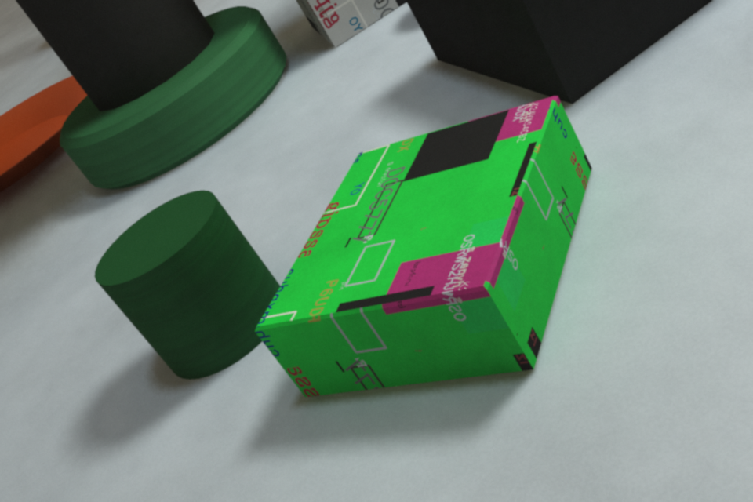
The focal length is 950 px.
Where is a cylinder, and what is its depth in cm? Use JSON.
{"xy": [190, 284], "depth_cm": 29.2}
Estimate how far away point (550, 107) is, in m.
0.271
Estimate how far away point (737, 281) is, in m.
0.220
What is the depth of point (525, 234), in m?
0.240
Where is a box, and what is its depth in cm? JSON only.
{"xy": [434, 257], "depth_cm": 23.9}
